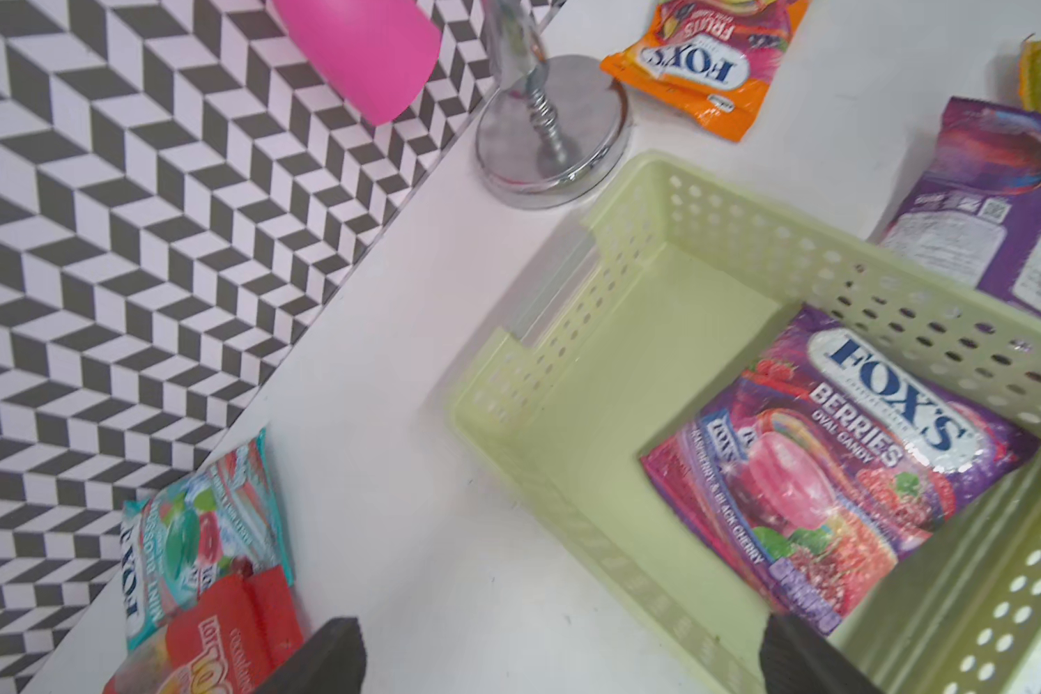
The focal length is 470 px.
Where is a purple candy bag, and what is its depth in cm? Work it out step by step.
Pixel: (832, 458)
Endpoints: (725, 561), (920, 380)
Size in pixels = √((920 − 725)² + (561 − 380)²) = 266 px
Actual size ≈ 14.5 cm
Distance from the camera = focal length × actual size ÷ size in pixels = 470 × 14.5 ÷ 266 = 25.6 cm
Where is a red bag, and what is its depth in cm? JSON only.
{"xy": [237, 614], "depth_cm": 33.8}
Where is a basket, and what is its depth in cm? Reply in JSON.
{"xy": [692, 266], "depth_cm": 35.7}
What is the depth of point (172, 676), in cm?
32.7
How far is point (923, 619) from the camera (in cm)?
24.7
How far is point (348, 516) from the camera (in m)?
0.387
